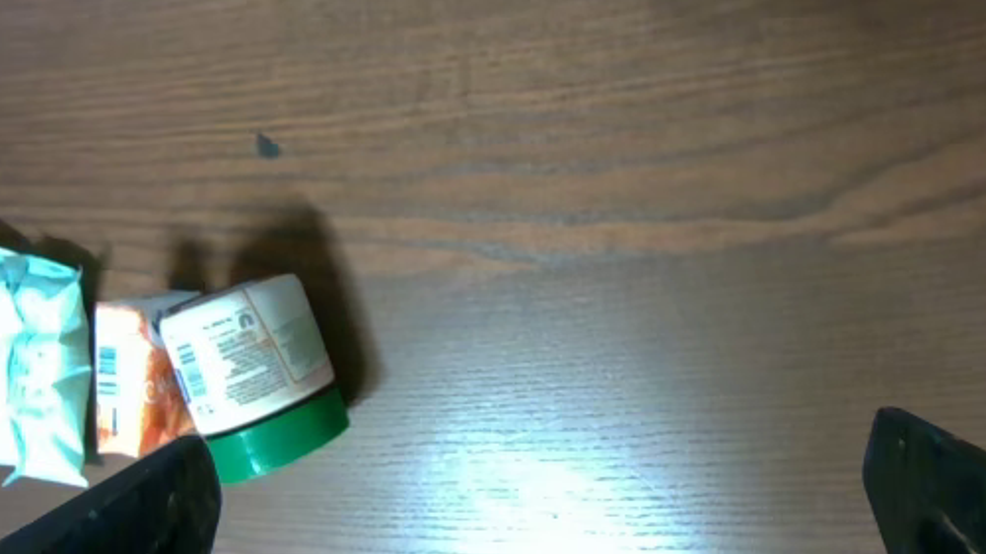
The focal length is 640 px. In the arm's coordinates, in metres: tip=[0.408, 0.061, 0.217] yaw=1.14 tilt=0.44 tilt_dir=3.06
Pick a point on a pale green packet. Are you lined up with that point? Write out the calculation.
Pale green packet: pixel (24, 361)
Going straight down, the gripper lands at: (601, 308)
Offset right in the picture ≈ -0.310 m
Offset up in the picture ≈ -0.034 m
Picture right, in the arm's axes = (cos(yaw), sin(yaw)) = (cos(1.14), sin(1.14)) = (0.418, 0.909)
Picture up, in the arm's axes = (-sin(yaw), cos(yaw)) = (-0.909, 0.418)
Move = offset right × picture right + offset up × picture up = -0.310 × (0.418, 0.909) + (-0.034) × (-0.909, 0.418) = (-0.099, -0.296) m
New position = tip + move = (0.408, 0.061) + (-0.099, -0.296) = (0.309, -0.235) m
Distance to move = √((-0.099)² + (-0.296)²) = 0.312 m
Lined up (within 0.02 m)? 0.312 ≥ 0.02, so no
